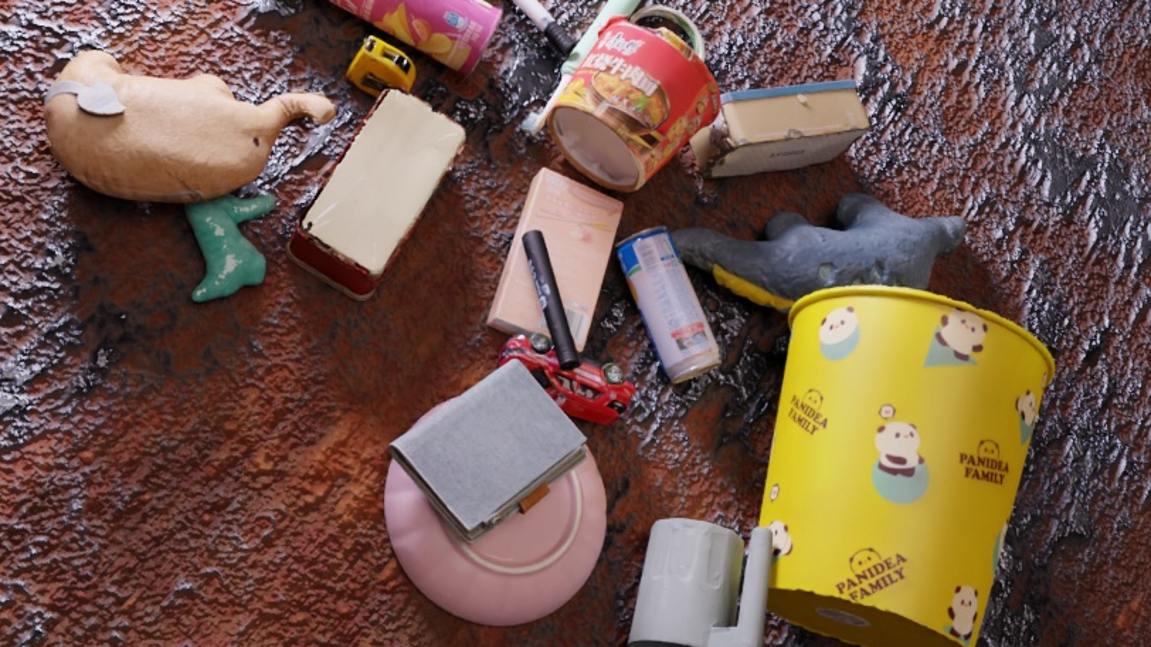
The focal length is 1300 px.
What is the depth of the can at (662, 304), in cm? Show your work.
Opposite edges: (638, 233), (698, 375)
Physical size ≈ 13.9 cm
Apparent size = √((698 - 638)² + (375 - 233)²) = 154 px
Depth = focal length × physical size / apparent size = 1300 × 13.9 / 154 = 117.3 cm
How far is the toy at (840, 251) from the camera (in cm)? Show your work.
Opposite edges: (685, 263), (964, 219)
Physical size ≈ 27.1 cm
Apparent size = √((964 - 685)² + (263 - 219)²) = 282 px
Depth = focal length × physical size / apparent size = 1300 × 27.1 / 282 = 124.9 cm
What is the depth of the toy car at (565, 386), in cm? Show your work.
Opposite edges: (503, 346), (625, 410)
Physical size ≈ 11.7 cm
Apparent size = √((625 - 503)² + (410 - 346)²) = 138 px
Depth = focal length × physical size / apparent size = 1300 × 11.7 / 138 = 110.2 cm
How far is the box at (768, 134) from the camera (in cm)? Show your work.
Opposite edges: (689, 141), (867, 118)
Physical size ≈ 17.5 cm
Apparent size = √((867 - 689)² + (141 - 118)²) = 179 px
Depth = focal length × physical size / apparent size = 1300 × 17.5 / 179 = 127.1 cm
